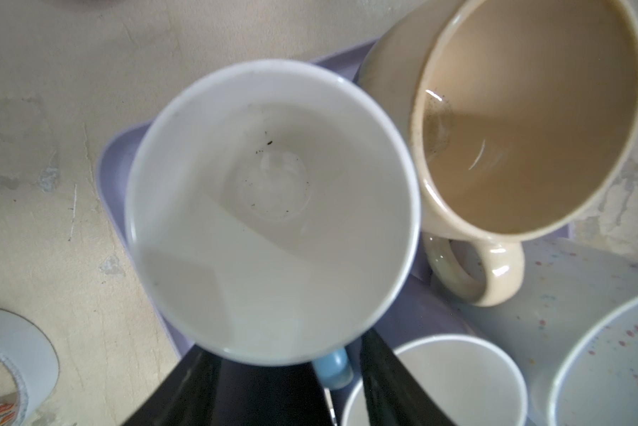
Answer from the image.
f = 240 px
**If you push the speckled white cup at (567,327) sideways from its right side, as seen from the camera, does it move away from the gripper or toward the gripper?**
Toward the gripper

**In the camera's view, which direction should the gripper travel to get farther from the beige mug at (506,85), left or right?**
Left

